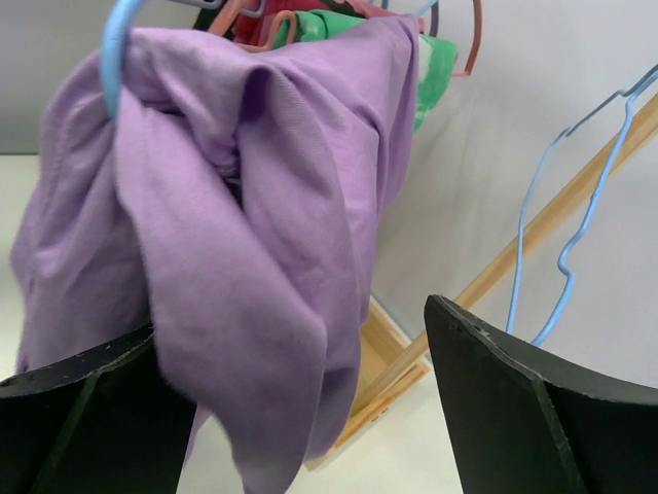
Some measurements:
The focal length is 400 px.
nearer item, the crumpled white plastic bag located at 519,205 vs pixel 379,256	Can't see any crumpled white plastic bag
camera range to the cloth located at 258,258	80mm
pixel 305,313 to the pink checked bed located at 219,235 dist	No pink checked bed visible
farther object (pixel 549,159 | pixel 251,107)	Pixel 549,159
